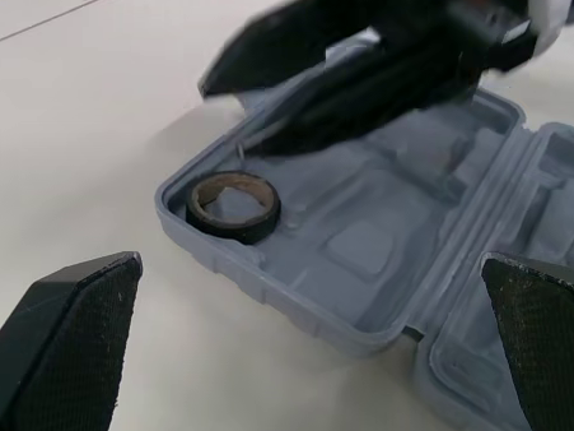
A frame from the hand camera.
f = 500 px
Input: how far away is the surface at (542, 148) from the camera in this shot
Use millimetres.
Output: 287
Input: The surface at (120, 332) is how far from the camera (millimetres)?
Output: 88
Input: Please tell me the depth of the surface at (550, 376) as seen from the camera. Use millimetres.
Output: 80
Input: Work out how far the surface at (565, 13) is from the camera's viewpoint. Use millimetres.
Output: 175
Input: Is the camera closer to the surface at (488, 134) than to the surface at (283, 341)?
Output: no
